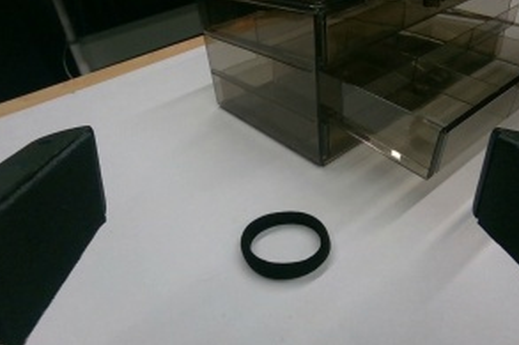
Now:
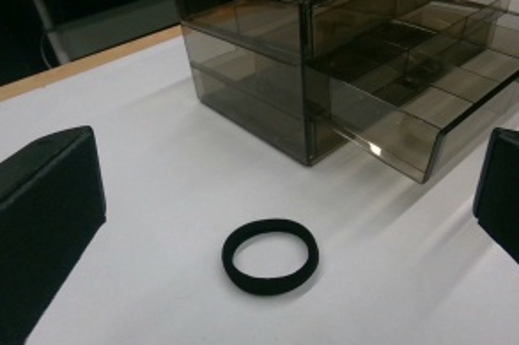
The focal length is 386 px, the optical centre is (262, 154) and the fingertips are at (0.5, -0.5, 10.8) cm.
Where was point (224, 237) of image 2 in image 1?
[242, 228]
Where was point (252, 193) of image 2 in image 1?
[268, 190]
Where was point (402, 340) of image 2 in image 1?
[407, 320]
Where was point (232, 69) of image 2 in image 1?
[252, 76]
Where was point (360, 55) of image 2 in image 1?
[372, 64]
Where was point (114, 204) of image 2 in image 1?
[134, 201]
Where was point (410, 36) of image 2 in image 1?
[420, 46]
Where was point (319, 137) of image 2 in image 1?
[332, 138]
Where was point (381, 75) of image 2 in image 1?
[391, 81]
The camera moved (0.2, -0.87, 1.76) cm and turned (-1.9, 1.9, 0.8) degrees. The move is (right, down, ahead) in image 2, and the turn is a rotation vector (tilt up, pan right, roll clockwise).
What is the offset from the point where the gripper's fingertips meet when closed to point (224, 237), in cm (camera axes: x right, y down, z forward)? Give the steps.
Same point in image 1: (242, 228)
Lens distortion: small
Without the rotation = (242, 228) rotated by (1.9, -1.9, -0.8) degrees = (230, 215)
Shift in y = 215 − 237 = -22 px
Pixels from centre = 215 − 154 = 61 px
Depth = (focal length × move down − pixels from centre × move ahead) / shift = (386 × (-0.87) − 61 × 1.76) / (-22) = (-335.82 − 107.36) / (-22) = -443.18 / (-22) = 20.1 cm
Right of the camera = (x − centre x) × depth / focal length = (224 − 262) × 20.1 / 386 = -2.0 cm
Down from the camera = (y − centre y) × depth / focal length = (237 − 154) × 20.1 / 386 = 4.3 cm
From the fingertips = (right, down, depth) − fingertips = (-2.0, 4.3, 20.1) − (0.5, -0.5, 10.8) = (-2.5, 4.8, 9.3) cm
Between the fingers? no
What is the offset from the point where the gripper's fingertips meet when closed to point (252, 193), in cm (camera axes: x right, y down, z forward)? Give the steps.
Same point in image 1: (268, 190)
Lens distortion: small
Without the rotation = (268, 190) rotated by (1.9, -1.9, -0.8) degrees = (256, 177)
Shift in y = 177 − 193 = -16 px
Pixels from centre = 177 − 154 = 23 px
Depth = (focal length × move down − pixels from centre × move ahead) / shift = (386 × (-0.87) − 23 × 1.76) / (-16) = (-335.82 − 40.48) / (-16) = -376.3 / (-16) = 23.5 cm
Right of the camera = (x − centre x) × depth / focal length = (252 − 262) × 23.5 / 386 = -0.6 cm
Down from the camera = (y − centre y) × depth / focal length = (193 − 154) × 23.5 / 386 = 2.4 cm
From the fingertips = (right, down, depth) − fingertips = (-0.6, 2.4, 23.5) − (0.5, -0.5, 10.8) = (-1.1, 2.9, 12.7) cm
Between the fingers? no
